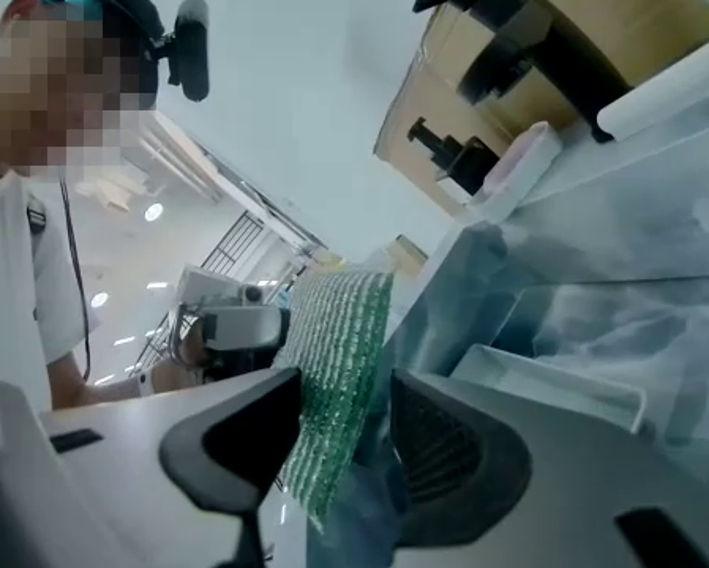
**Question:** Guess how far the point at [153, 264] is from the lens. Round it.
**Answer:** Approx. 188 inches.

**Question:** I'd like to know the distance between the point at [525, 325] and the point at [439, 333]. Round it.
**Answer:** Approx. 4 inches.

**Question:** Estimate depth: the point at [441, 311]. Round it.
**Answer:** Approx. 12 inches.

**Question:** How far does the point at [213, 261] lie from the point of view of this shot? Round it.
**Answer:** Approx. 249 inches.

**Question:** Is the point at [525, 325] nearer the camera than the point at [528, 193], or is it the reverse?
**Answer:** The point at [528, 193].

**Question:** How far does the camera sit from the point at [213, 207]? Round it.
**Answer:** Approx. 252 inches.

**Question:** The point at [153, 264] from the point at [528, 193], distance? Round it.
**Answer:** Approx. 269 inches.

